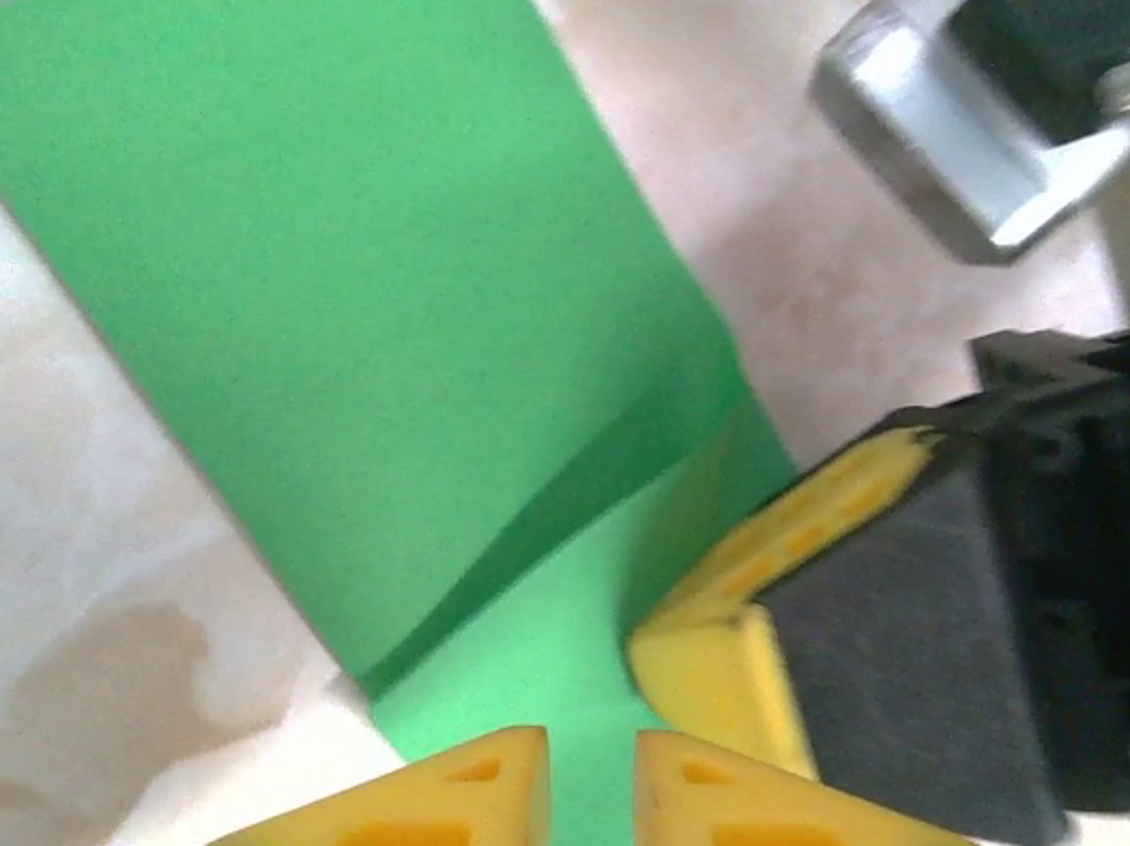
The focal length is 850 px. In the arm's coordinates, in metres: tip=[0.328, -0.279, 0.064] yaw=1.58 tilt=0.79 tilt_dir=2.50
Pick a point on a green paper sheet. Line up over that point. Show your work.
Green paper sheet: at (314, 170)
Spot straight below the gripper: (427, 711)
Gap right in the image ≈ -0.023 m
Gap up in the image ≈ 0.086 m
Image right, in the arm's axes = (cos(yaw), sin(yaw)) = (cos(1.58), sin(1.58)) = (-0.009, 1.000)
Image up, in the arm's axes = (-sin(yaw), cos(yaw)) = (-1.000, -0.009)
Move = gap right · image right + gap up · image up = -0.023 · (-0.009, 1.000) + 0.086 · (-1.000, -0.009) = (-0.086, -0.024) m
Goal = tip + move = (0.328, -0.279) + (-0.086, -0.024) = (0.242, -0.303) m
Length of the move = √((-0.086)² + (-0.024)²) = 0.089 m
Lined up before moving (within 0.02 m)? 0.089 ≥ 0.02, so no
